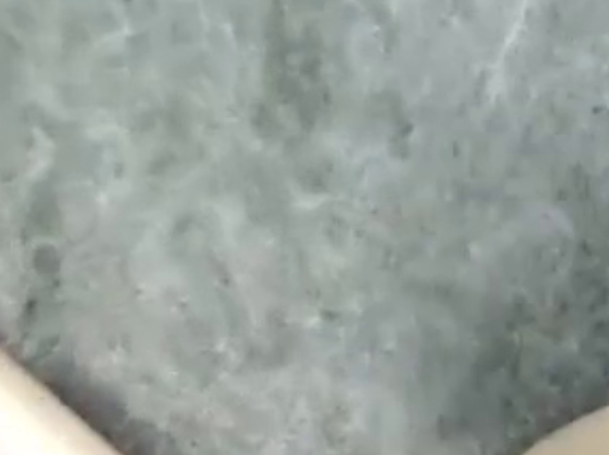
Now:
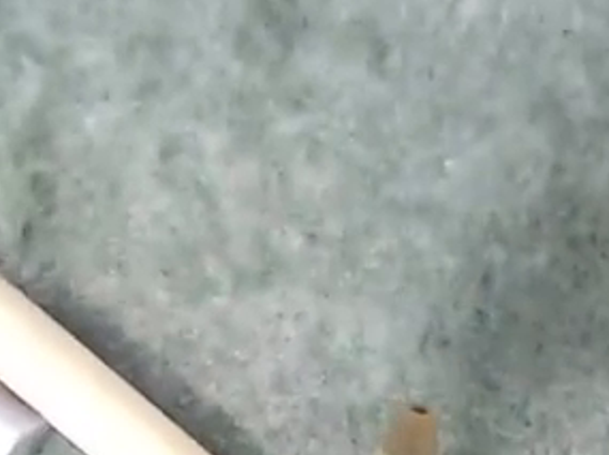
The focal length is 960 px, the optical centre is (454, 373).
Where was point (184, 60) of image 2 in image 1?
[201, 135]
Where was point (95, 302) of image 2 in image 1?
[100, 379]
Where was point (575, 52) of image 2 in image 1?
[606, 130]
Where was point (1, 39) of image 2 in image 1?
[11, 111]
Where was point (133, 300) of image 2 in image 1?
[140, 377]
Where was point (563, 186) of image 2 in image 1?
[591, 269]
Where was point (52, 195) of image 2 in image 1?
[58, 270]
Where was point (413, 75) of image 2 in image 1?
[437, 153]
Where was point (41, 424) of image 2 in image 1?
out of view
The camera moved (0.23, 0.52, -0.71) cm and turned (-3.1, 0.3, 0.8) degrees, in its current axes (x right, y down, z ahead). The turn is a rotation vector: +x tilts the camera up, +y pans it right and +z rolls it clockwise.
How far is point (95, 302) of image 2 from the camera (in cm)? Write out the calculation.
In image 1: (100, 379)
Lens distortion: small
Corrected for the turn = (100, 379) rotated by (3.1, -0.3, -0.8) degrees = (94, 332)
Parallax in y = 332 - 302 = 30 px
Pixels from centre = 332 - 373 = -41 px
Depth = (focal length * move down - pixels from centre * move ahead) / parallax = (960 * 0.52 - (-41) * (-0.71)) / 30 = (499.2 - 29.11) / 30 = 470.09 / 30 = 15.7 cm
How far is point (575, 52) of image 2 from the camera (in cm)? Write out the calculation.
In image 1: (606, 130)
Lens distortion: small
Corrected for the turn = (606, 130) rotated by (3.1, -0.3, -0.8) degrees = (599, 72)
Parallax in x = 599 - 575 = 24 px
Pixels from centre = 599 - 454 = 145 px
Depth = (focal length * move right - pixels from centre * move ahead) / parallax = (960 * 0.23 - 145 * (-0.71)) / 24 = (220.8 - (-102.95)) / 24 = 323.75 / 24 = 13.5 cm
